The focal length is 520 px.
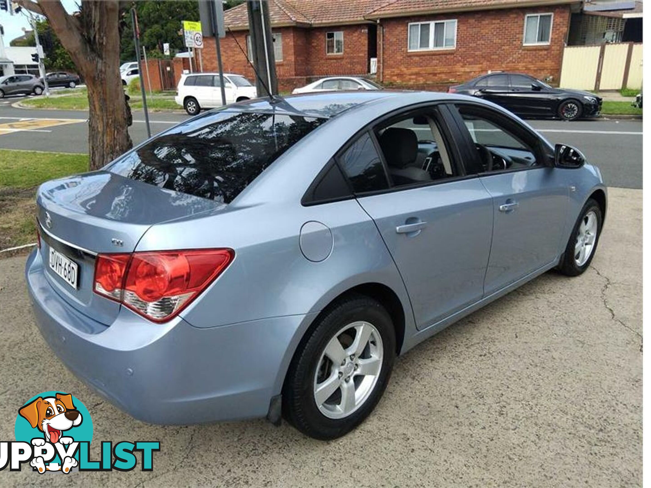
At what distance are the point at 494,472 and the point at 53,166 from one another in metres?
9.18

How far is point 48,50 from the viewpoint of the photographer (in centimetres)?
3797

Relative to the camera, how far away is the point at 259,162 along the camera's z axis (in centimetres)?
237

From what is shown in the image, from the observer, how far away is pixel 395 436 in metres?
2.54

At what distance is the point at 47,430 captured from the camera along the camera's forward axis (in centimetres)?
262

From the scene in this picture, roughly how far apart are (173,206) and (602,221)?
391 cm

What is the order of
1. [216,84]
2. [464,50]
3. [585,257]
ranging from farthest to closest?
[464,50]
[216,84]
[585,257]

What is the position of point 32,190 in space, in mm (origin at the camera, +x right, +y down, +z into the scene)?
(-4249, -775, 7432)

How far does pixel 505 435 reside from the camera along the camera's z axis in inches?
100

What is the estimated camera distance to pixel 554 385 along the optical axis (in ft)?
9.64

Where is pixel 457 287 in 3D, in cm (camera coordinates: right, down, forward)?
(77, 25, 303)

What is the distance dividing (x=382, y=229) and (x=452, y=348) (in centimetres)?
127

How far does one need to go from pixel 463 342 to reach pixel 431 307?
662mm

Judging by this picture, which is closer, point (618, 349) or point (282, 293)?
point (282, 293)

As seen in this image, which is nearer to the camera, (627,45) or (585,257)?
(585,257)

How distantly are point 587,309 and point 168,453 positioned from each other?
305cm

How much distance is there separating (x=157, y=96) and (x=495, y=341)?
28.8 m

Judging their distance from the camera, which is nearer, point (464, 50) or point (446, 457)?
point (446, 457)

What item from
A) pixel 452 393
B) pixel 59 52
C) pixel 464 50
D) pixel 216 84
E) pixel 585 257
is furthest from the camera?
pixel 59 52

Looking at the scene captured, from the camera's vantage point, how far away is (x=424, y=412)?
8.92 feet

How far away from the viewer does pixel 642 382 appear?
2966mm

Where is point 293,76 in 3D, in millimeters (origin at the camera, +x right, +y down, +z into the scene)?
(-1622, -8578, 26369)

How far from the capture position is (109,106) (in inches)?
249
